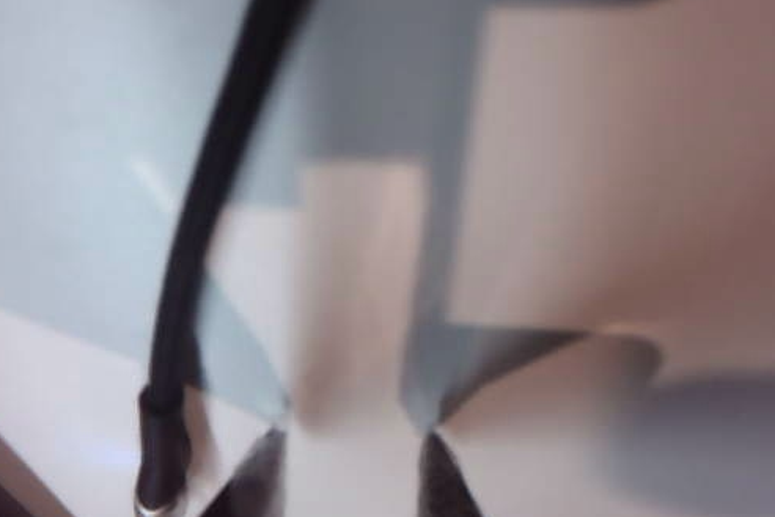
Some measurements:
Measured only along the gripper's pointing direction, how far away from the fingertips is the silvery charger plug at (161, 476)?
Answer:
0.7 cm
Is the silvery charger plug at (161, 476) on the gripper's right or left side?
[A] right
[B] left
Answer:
[B]
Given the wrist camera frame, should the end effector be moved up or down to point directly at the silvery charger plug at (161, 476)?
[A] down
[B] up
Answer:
[A]
